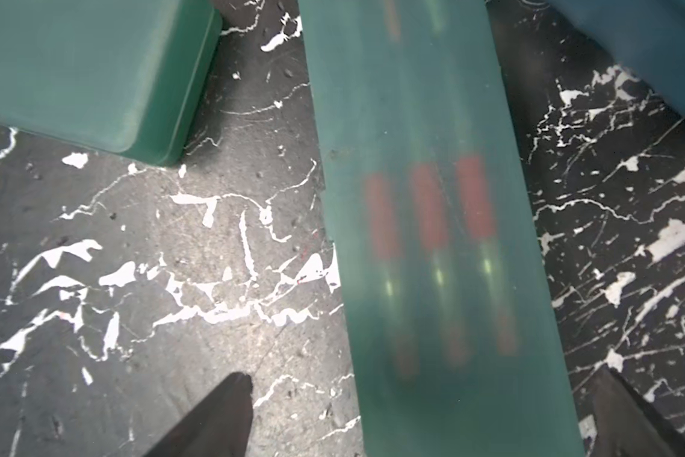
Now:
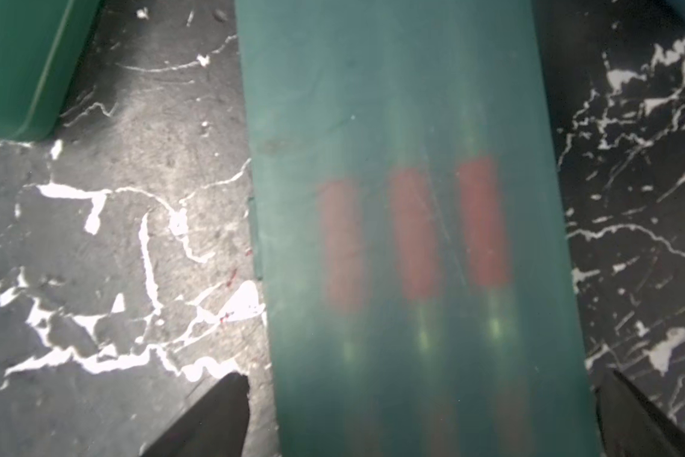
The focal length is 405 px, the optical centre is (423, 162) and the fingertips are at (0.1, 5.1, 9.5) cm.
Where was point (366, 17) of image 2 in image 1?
[390, 68]
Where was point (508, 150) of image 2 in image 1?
[487, 148]
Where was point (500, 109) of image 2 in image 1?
[480, 121]
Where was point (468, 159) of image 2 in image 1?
[461, 154]
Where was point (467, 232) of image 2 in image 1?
[463, 201]
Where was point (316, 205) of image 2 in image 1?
[363, 190]
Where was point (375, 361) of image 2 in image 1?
[407, 290]
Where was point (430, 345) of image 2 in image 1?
[443, 278]
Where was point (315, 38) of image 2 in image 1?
[358, 84]
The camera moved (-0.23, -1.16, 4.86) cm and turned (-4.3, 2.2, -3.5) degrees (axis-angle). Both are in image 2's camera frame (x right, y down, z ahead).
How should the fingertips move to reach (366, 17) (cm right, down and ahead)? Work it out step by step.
In image 1: (390, 68)
Lens distortion: small, but non-square pixels can throw off triangulation
Depth ~ 9.7 cm
Right of the camera ~ -1.4 cm
Down from the camera ~ -3.2 cm
Offset = (right, down, depth) - fingertips = (-1.4, -3.2, 9.7) - (0.1, 5.1, 9.5) = (-1.5, -8.3, 0.2) cm
Is that point where the fingertips would close? no
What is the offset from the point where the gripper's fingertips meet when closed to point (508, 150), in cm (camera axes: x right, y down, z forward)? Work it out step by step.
In image 1: (487, 148)
Lens distortion: small
Corrected for the turn = (487, 148) rotated by (4.3, -2.2, 3.5) degrees = (473, 121)
Parallax in x = 473 - 508 = -35 px
Pixels from centre = 473 - 423 = 50 px
Depth = (focal length * move right - pixels from centre * move ahead) / parallax = (405 * (-0.23) - 50 * 4.86) / (-35) = (-93.15 - 243) / (-35) = -336.15 / (-35) = 9.6 cm
Right of the camera = (x - centre x) * depth / focal length = (508 - 423) * 9.6 / 405 = 2.0 cm
Down from the camera = (y - centre y) * depth / focal length = (150 - 162) * 9.6 / 405 = -0.3 cm
Offset = (right, down, depth) - fingertips = (2.0, -0.3, 9.6) - (0.1, 5.1, 9.5) = (1.9, -5.4, 0.1) cm
Is that point where the fingertips would close? no
